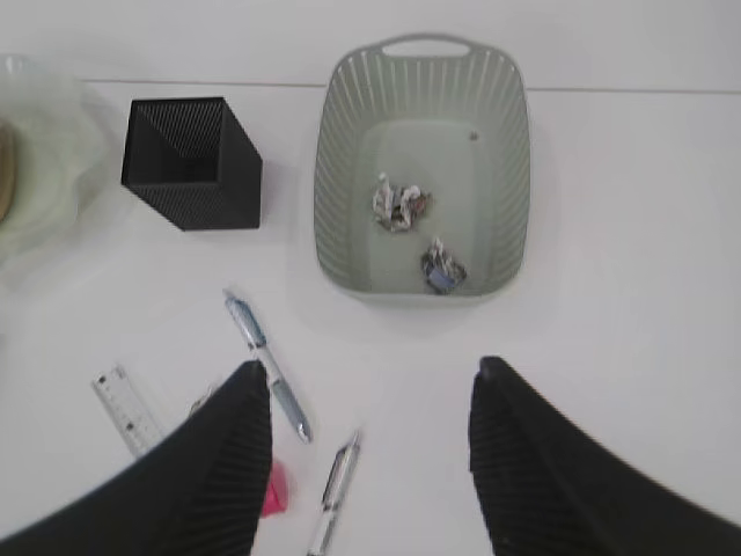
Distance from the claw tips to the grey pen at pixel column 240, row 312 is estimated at 380 millimeters.
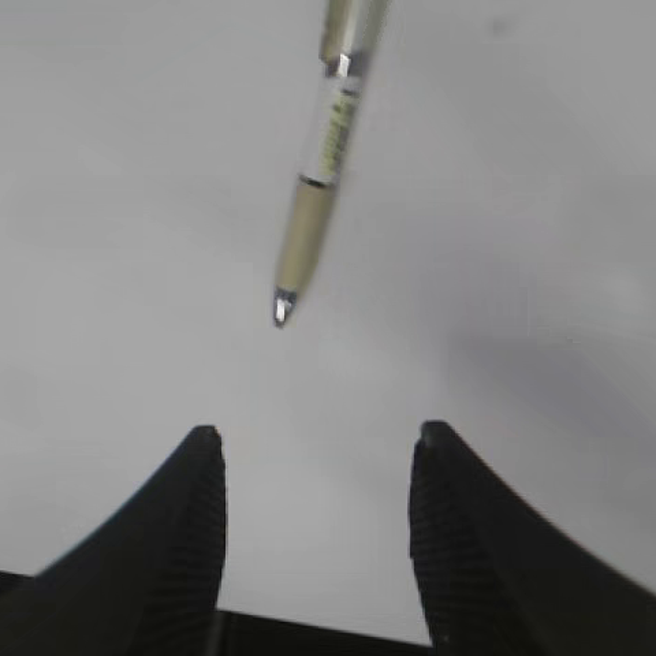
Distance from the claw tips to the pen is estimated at 135 millimeters.
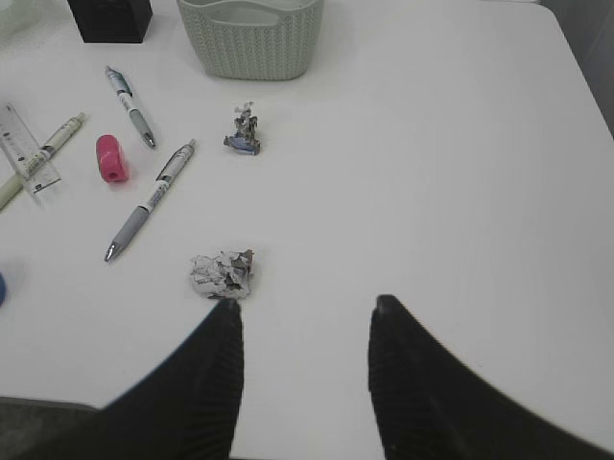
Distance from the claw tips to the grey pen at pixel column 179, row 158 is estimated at 360 millimeters.
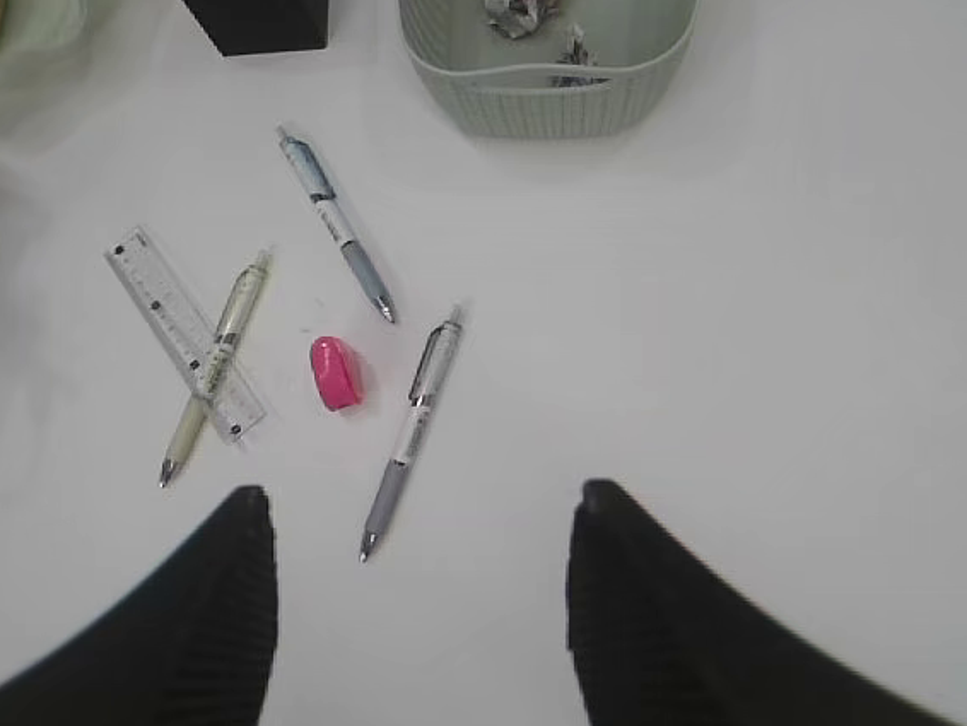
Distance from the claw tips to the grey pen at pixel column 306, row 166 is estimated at 421 millimeters.
